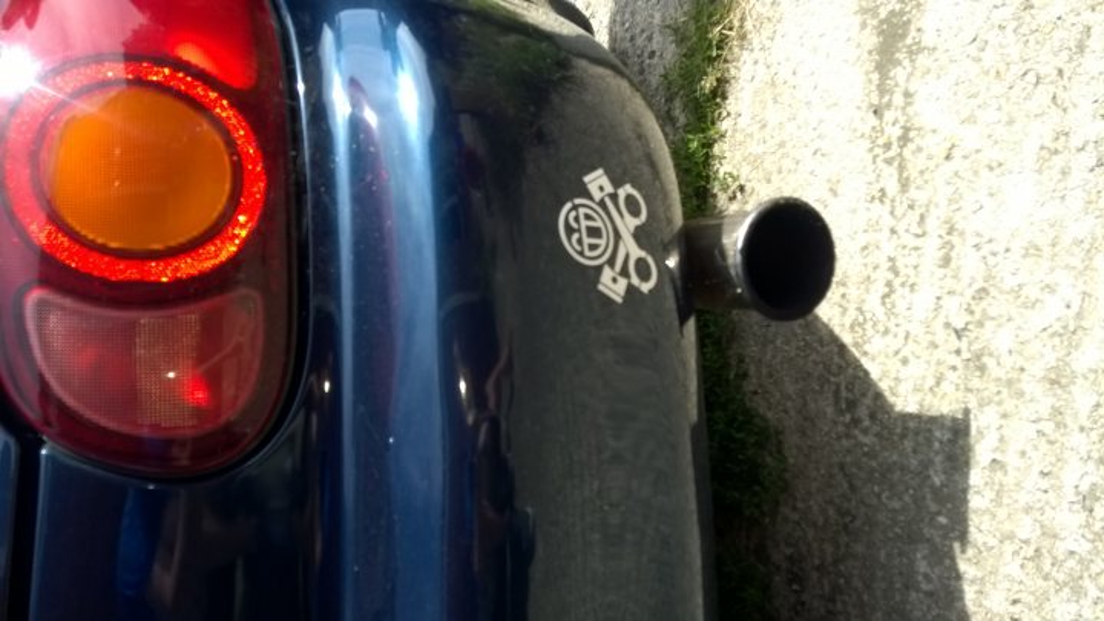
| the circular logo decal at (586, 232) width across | 4.1 cm |
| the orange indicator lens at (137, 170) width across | 10.3 cm |
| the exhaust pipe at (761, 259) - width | 7.2 cm |
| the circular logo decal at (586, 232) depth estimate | 103.0 cm |
